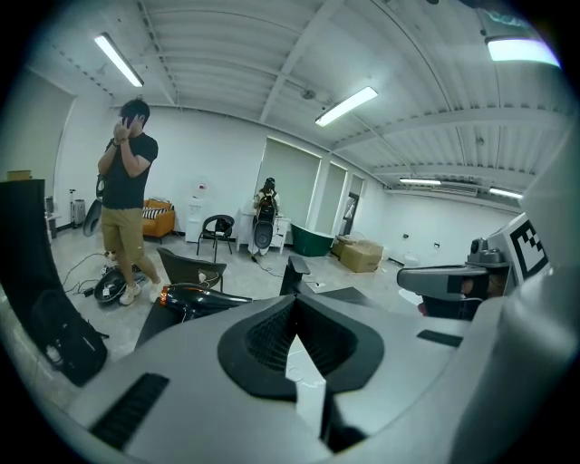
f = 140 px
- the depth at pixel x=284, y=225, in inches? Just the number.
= 110.5
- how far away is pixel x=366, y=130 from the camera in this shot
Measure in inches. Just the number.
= 82.3
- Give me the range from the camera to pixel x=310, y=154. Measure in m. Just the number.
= 3.202
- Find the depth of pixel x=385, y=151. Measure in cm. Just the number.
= 259.0
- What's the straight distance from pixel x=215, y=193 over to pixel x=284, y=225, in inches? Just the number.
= 60.4
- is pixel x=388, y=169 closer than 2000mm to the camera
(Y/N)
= N
